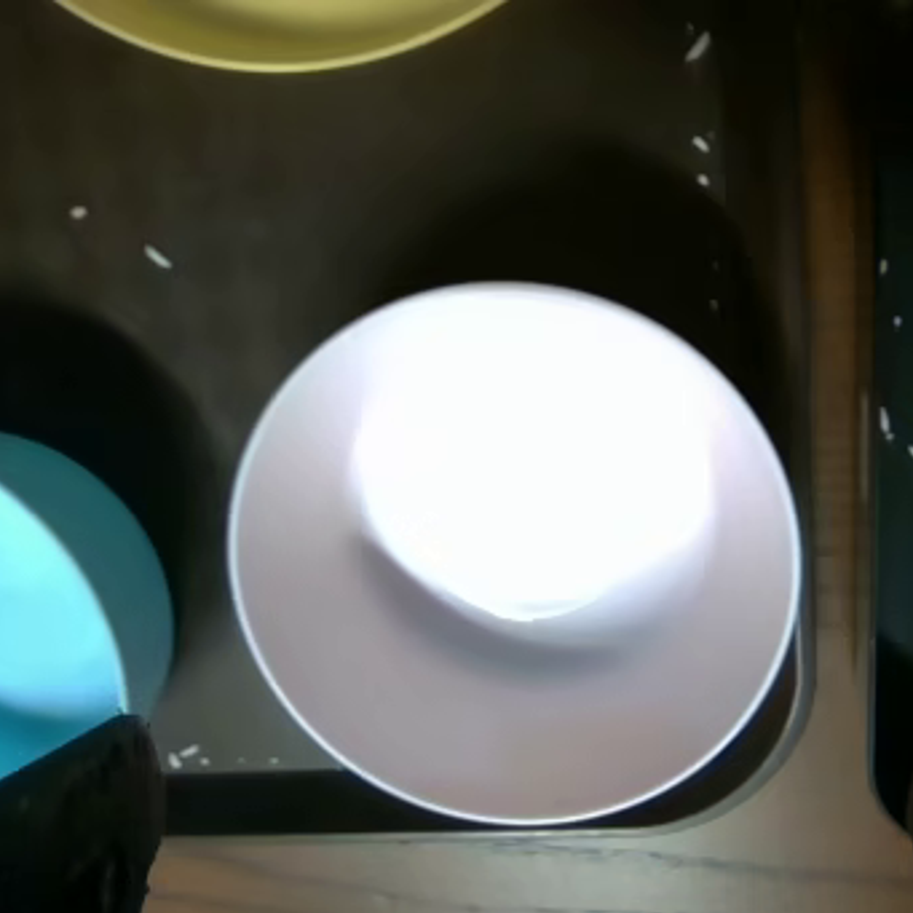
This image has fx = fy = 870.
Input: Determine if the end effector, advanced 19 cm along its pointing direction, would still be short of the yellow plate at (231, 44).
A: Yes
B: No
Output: B
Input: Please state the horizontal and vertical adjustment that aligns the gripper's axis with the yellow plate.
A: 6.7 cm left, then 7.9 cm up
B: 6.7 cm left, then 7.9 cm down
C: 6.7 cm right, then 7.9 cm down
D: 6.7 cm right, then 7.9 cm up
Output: A
